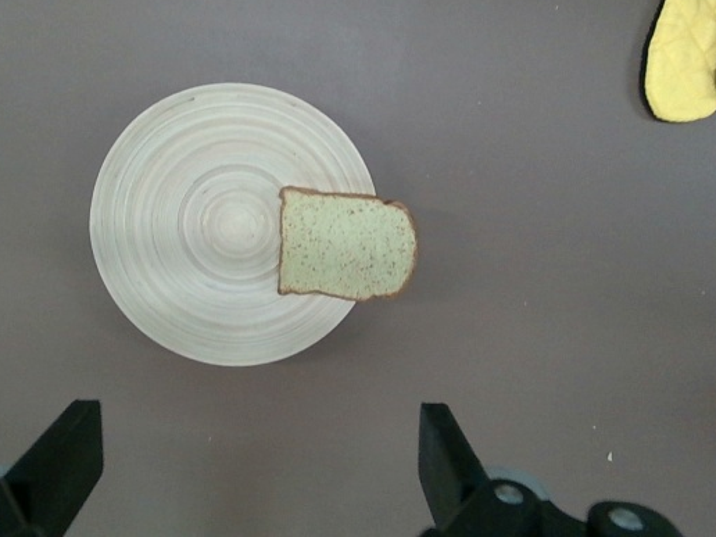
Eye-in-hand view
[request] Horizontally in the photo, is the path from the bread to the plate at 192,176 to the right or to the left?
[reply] left
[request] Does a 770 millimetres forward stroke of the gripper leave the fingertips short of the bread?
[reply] nope
